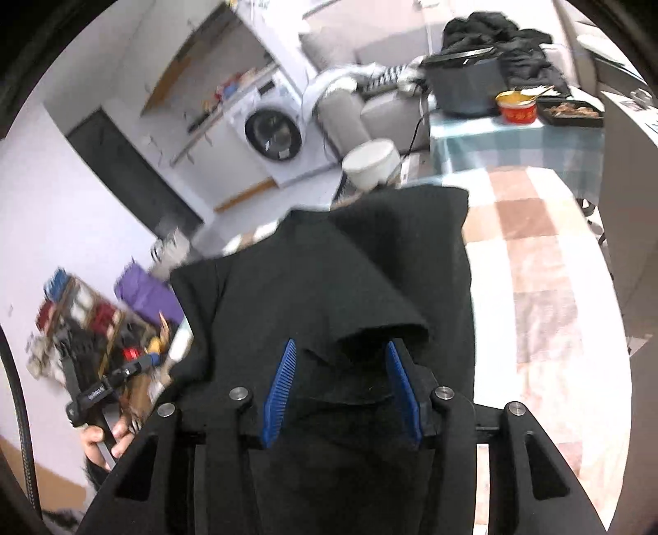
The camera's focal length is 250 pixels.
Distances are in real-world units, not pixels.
The distance separating the point at 327,189 and the point at 200,201 is roughly two hundred ten centimetres.
The distance separating the point at 436,124 and the point at 205,104 is roughly two hundred eighty-three centimetres.
The distance separating the point at 242,162 and the point at 355,470 is roughly two hundred seventy-three centimetres.
